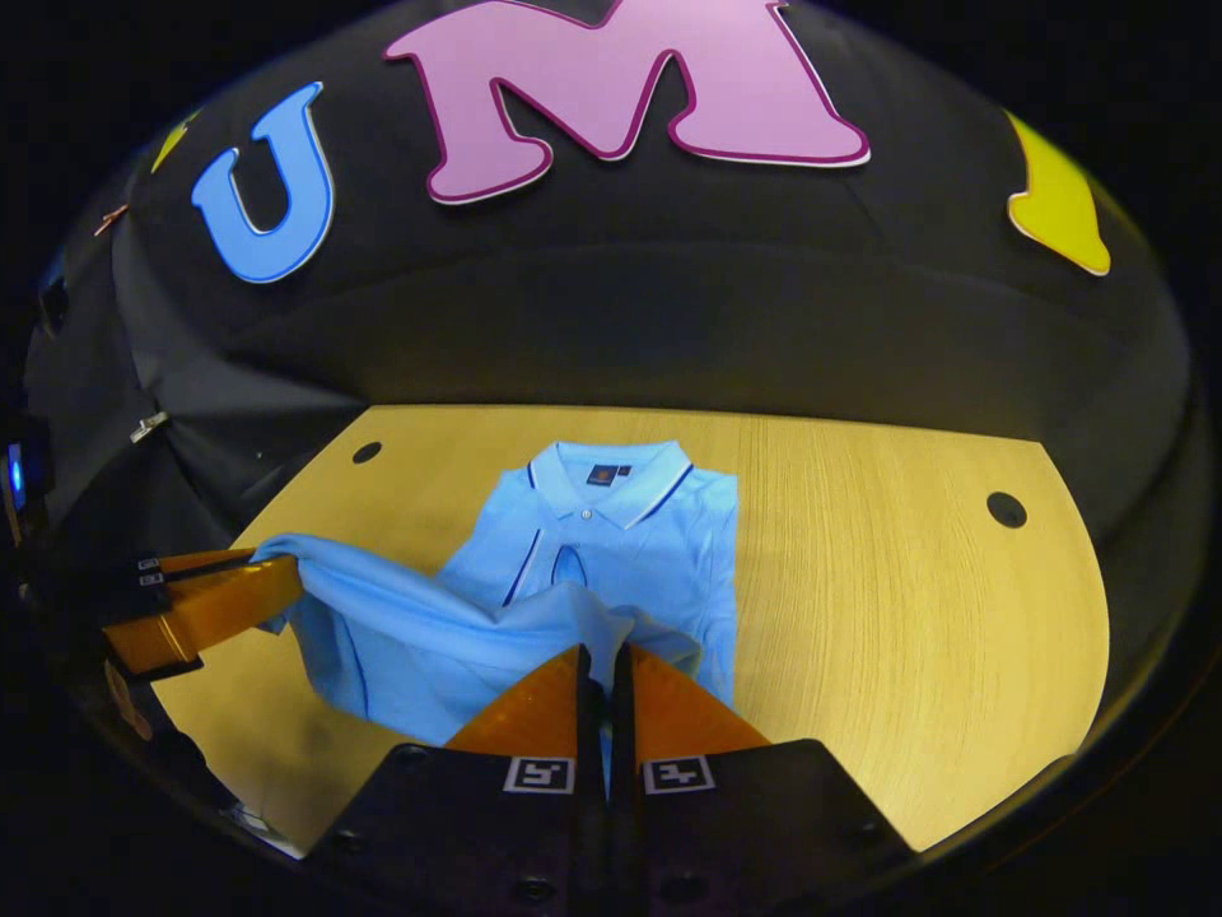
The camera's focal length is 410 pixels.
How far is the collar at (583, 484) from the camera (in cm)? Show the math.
Real span ≈ 15.3 cm
Opposite edges: (531, 485), (679, 484)
Span in pixels = √((679 - 531)² + (485 - 484)²) = 148 px
Distance from the camera = focal length × real span / span in pixels = 410 × 15.3 / 148 = 42.4 cm
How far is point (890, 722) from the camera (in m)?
0.17
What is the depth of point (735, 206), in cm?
24.2
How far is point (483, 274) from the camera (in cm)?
35.4
